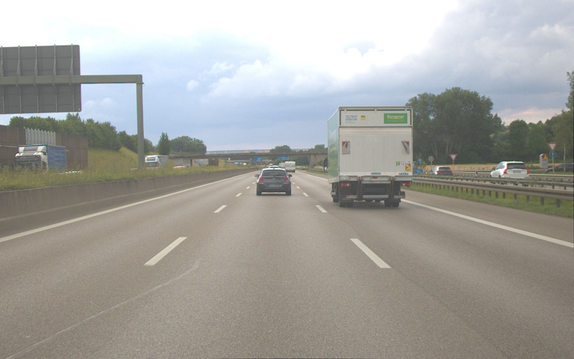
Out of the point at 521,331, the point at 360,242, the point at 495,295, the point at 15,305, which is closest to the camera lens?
the point at 521,331

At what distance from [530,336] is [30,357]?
433 centimetres

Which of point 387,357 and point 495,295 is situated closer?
point 387,357

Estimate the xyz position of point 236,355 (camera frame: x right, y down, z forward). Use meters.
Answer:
(-0.39, 1.41, 8.10)

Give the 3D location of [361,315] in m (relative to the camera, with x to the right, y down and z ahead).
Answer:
(0.77, 1.40, 10.35)

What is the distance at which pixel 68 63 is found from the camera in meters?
66.2

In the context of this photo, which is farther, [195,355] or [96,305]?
[96,305]

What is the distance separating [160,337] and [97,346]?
642 millimetres

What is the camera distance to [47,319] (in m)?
10.0

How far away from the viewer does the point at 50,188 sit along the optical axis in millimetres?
27940

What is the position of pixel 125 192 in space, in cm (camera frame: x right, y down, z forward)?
(-633, 67, 4057)

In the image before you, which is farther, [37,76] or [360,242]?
[37,76]

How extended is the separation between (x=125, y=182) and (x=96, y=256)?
24498 millimetres

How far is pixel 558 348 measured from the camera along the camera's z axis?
27.8 ft

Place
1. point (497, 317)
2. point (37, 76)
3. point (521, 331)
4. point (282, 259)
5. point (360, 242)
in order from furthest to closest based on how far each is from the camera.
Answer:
1. point (37, 76)
2. point (360, 242)
3. point (282, 259)
4. point (497, 317)
5. point (521, 331)

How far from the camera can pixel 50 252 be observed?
17.6 meters

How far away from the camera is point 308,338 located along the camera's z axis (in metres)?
8.94

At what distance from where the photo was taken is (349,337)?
907 cm

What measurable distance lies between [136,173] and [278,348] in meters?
38.2

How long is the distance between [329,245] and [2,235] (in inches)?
285

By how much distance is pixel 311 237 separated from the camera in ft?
68.8

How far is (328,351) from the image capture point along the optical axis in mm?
8219

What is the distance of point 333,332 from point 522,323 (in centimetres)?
193
